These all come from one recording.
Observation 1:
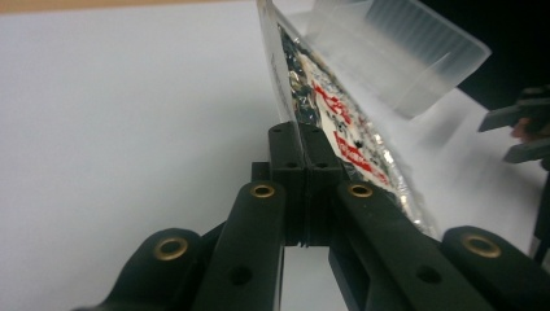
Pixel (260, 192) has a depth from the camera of 8.0 cm.
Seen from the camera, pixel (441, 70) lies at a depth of 43.6 cm.
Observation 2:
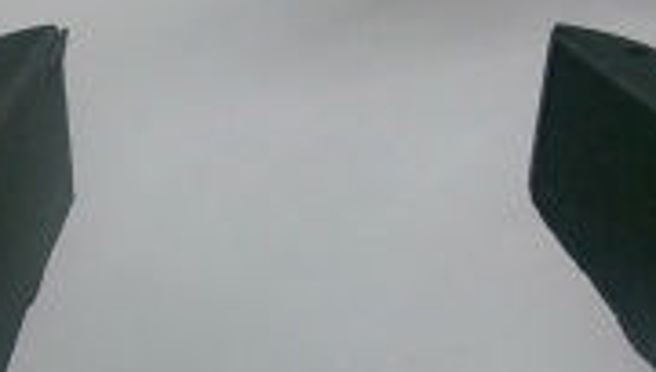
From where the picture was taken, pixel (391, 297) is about 25.4 cm away.
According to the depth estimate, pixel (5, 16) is 29.9 cm from the camera.
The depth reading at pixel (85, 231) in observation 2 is 24.5 cm.
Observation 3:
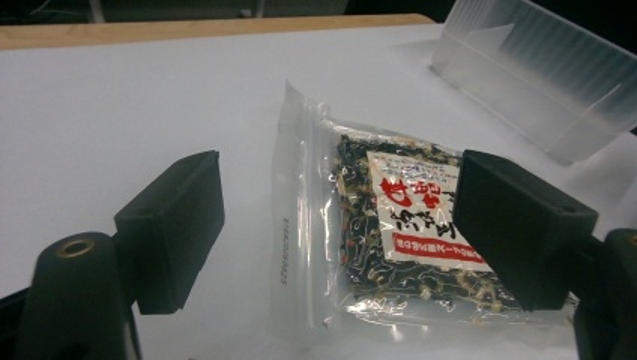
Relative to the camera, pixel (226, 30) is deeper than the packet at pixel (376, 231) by 17.2 cm.
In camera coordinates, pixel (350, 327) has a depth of 18.1 cm.
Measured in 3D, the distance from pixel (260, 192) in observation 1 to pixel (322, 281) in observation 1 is 15.8 cm.
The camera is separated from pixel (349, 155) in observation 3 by 25.8 cm.
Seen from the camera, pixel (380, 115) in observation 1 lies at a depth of 37.8 cm.
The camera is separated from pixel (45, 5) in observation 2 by 30.8 cm.
